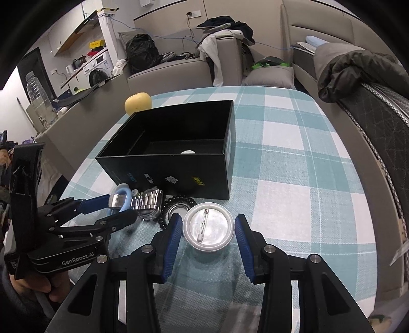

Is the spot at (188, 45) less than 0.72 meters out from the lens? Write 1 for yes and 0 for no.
0
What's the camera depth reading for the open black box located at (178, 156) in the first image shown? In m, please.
Somewhere near 0.143 meters.
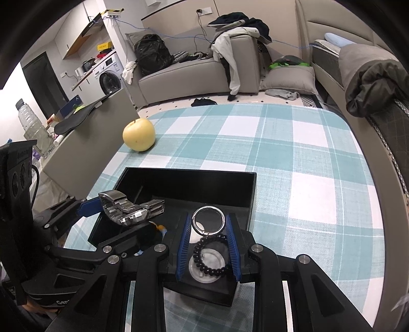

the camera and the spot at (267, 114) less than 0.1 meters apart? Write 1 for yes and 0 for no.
0
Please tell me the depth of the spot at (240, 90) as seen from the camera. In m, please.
That's 1.099 meters.
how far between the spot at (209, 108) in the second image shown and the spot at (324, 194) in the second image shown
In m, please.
Straight line: 0.342 meters.
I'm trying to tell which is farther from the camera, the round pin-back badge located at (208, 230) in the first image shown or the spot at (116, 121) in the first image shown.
That's the spot at (116, 121) in the first image shown.
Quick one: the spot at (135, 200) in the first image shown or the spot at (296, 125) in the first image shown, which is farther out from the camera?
My answer is the spot at (296, 125) in the first image shown.
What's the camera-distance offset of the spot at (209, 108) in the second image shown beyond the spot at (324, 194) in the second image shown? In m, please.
Depth difference is 0.218 meters.
